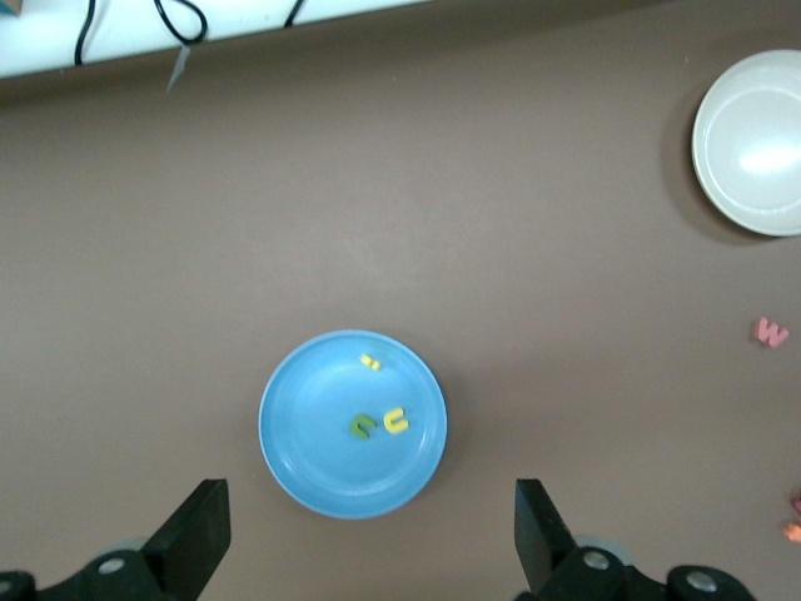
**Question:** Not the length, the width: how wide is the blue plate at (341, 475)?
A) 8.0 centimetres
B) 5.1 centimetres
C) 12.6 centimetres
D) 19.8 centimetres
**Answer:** D

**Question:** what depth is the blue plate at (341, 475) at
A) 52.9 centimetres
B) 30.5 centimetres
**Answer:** A

